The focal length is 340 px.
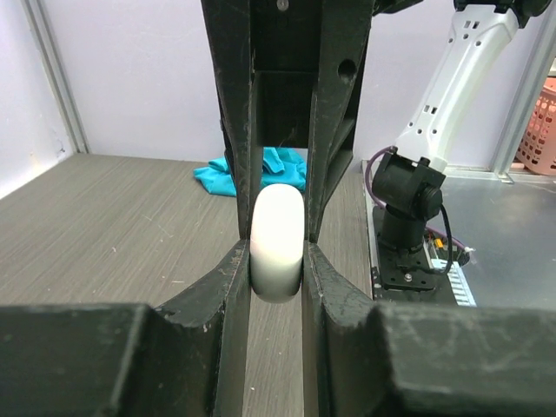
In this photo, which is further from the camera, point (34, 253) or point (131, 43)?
point (131, 43)

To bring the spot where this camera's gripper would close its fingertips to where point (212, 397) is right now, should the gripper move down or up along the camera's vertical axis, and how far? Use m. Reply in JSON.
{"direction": "down", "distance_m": 0.021}

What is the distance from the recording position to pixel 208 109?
78.5cm

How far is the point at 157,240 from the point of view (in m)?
0.552

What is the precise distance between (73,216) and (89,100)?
361mm

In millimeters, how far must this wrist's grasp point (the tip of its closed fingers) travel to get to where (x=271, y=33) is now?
100

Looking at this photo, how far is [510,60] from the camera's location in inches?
25.23

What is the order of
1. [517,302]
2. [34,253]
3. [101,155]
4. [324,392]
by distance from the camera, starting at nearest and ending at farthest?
[324,392]
[517,302]
[34,253]
[101,155]

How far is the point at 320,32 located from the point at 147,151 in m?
0.800

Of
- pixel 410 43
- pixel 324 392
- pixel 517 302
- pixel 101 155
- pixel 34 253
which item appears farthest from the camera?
pixel 101 155

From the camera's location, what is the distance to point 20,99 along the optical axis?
2.365 feet

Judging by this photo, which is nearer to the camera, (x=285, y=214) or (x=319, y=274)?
(x=319, y=274)

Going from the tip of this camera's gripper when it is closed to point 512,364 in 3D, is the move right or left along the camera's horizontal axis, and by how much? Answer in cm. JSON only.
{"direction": "right", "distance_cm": 2.4}

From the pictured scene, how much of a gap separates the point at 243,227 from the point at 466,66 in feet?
1.263

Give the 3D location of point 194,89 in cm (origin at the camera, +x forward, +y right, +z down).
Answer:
(76.5, -18.9, -26.9)

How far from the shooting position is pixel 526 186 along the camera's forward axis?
692 millimetres

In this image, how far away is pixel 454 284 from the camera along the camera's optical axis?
463mm

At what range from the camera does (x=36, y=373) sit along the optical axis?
3.0 centimetres

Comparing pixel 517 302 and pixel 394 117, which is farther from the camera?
pixel 394 117

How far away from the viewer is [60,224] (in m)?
0.588

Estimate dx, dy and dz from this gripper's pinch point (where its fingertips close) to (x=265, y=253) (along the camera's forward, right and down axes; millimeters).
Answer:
(-28, -2, -1)

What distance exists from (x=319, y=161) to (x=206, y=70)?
2.203 feet

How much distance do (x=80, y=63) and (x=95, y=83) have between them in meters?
0.051

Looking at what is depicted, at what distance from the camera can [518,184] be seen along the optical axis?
0.700 meters

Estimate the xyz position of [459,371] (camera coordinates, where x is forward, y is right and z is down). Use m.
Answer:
(0.030, 0.016, 0.015)

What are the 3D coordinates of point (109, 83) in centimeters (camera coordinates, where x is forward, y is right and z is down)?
(79.0, -39.3, -29.4)

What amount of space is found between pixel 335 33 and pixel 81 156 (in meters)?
0.853
